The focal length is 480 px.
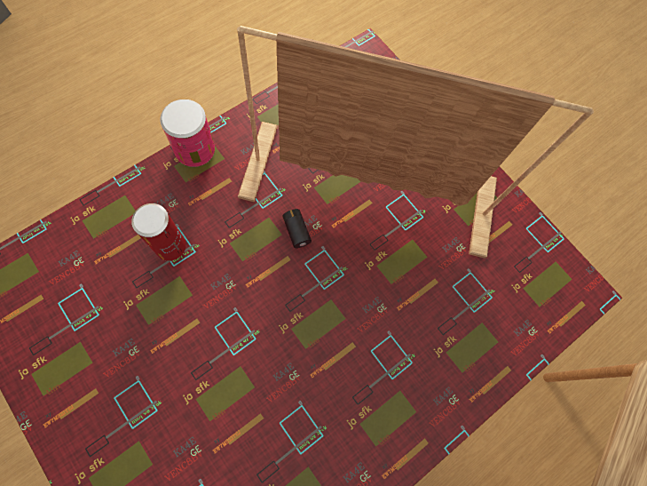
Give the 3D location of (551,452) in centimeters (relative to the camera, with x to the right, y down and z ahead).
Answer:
(69.1, 63.4, 145.5)

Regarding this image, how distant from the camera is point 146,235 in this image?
68.9 centimetres

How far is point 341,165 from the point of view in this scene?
0.791 meters

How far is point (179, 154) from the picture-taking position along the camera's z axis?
0.829 metres

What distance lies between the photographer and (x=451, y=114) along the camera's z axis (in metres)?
0.613

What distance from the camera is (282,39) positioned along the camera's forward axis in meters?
0.558

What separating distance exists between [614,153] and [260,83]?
4.489ft

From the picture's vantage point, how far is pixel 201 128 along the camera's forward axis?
30.70 inches

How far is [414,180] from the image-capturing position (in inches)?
31.12

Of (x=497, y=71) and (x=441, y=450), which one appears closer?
(x=441, y=450)

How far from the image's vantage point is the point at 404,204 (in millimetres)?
876

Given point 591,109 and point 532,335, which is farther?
point 532,335

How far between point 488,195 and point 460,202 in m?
0.103

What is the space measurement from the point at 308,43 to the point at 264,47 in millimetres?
1420

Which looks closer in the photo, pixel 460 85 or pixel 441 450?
pixel 460 85

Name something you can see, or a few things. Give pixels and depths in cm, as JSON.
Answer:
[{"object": "can", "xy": [159, 231], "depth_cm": 69.2}, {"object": "battery", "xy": [296, 228], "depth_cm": 81.3}]

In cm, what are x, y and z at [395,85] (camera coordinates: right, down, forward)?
(8.9, -19.4, 58.6)

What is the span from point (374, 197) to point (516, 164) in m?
1.101
